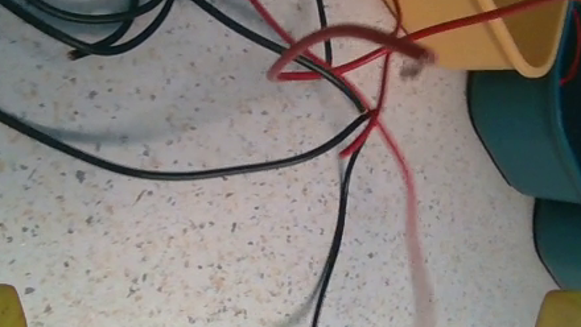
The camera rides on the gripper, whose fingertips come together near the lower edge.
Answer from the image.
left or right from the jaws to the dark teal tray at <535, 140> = right
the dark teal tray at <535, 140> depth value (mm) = 345
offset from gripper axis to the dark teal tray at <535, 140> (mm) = 173 right, then 92 down
